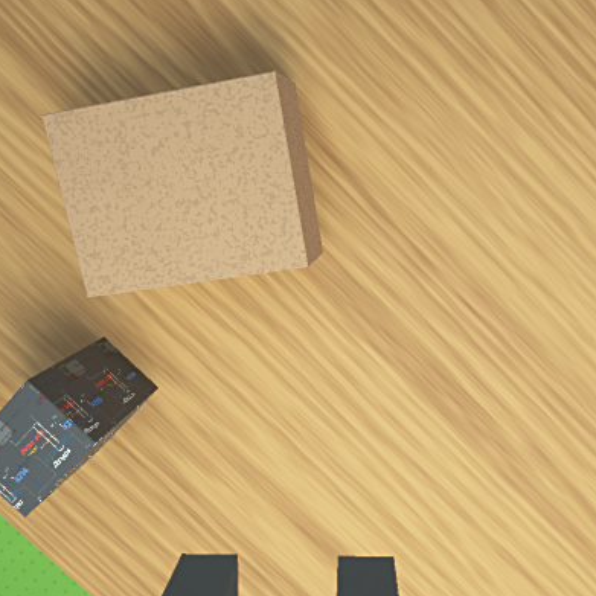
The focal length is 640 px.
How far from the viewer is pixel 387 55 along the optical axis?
399mm

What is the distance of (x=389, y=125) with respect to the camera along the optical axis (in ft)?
1.337

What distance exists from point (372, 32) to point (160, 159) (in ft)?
0.496

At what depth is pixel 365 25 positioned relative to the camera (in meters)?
0.398

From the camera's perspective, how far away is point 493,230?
0.408 m

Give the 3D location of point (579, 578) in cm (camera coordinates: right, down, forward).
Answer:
(20.6, 20.4, 44.7)

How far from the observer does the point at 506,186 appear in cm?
40.1

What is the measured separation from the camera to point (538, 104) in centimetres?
38.8

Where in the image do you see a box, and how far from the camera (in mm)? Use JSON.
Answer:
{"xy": [186, 185], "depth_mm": 378}

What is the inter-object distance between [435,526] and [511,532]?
55mm

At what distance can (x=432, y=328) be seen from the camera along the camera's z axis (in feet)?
1.409

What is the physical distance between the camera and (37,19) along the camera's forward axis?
1.430 feet

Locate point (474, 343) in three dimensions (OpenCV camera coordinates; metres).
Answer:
(0.120, 0.031, 0.426)
